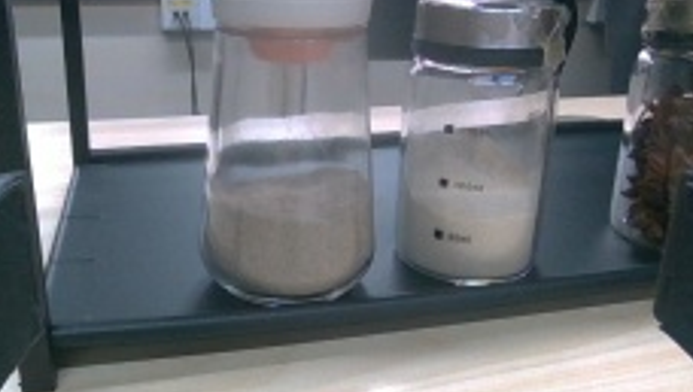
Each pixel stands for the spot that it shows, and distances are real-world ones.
[INFO] pixel column 448, row 311 to pixel column 71, row 369 dist: 157 millimeters
[INFO] pixel column 667, row 31 range from camera: 340 millimeters
[INFO] pixel column 448, row 311 or pixel column 62, row 350 in front: Pixel column 62, row 350
[INFO] depth of pixel column 80, row 159: 447 millimeters
[INFO] pixel column 311, row 341 distance from lens: 286 millimeters
[INFO] pixel column 104, row 302 distance from viewpoint: 278 millimeters
